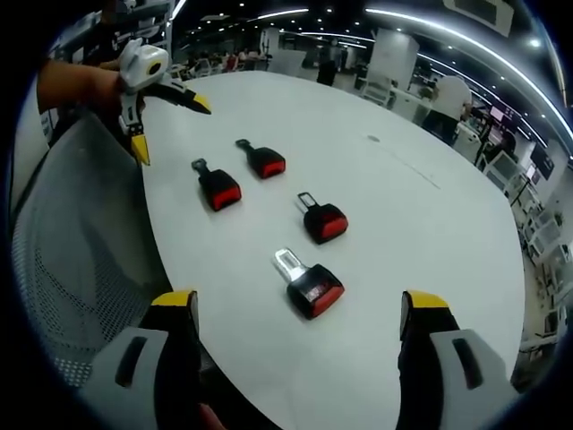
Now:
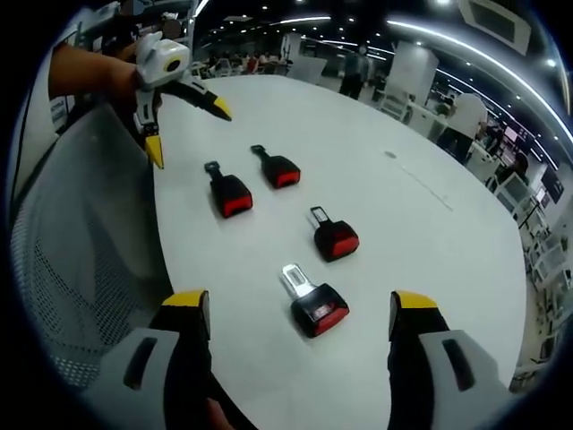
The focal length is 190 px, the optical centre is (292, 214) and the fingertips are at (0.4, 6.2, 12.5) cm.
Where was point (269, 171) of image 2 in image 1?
[254, 163]
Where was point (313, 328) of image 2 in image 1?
[311, 308]
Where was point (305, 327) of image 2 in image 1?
[303, 308]
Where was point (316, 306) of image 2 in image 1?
[311, 287]
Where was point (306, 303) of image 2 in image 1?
[301, 285]
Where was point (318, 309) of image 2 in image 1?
[313, 289]
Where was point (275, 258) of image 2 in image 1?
[266, 245]
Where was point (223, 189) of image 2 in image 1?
[211, 184]
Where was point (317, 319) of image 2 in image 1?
[313, 299]
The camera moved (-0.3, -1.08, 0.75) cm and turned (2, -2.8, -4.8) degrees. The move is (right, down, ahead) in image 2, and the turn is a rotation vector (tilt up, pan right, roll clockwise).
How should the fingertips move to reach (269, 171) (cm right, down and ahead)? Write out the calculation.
In image 1: (254, 163)
Lens distortion: small
With the camera's turn undone = (254, 163) rotated by (-2, 2.8, 4.8) degrees = (268, 168)
Shift in y = 168 − 171 = -3 px, too small to triangulate
Estimated depth ≈ 33.9 cm
Right of the camera ≈ -4.3 cm
Down from the camera ≈ -7.8 cm
Offset = (right, down, depth) − fingertips = (-4.3, -7.8, 33.9) − (0.4, 6.2, 12.5) = (-4.7, -14.0, 21.4) cm
Would closing now pinch that exact spot? no
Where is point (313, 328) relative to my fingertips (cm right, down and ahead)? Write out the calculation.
In image 1: (311, 308)
Lens distortion: too large to triangulate
Estimated depth ≈ 16.8 cm
Right of the camera ≈ 2.1 cm
Down from the camera ≈ 11.6 cm
Offset = (right, down, depth) − fingertips = (2.1, 11.6, 16.8) − (0.4, 6.2, 12.5) = (1.7, 5.4, 4.3) cm
Would closing now pinch that exact spot? no
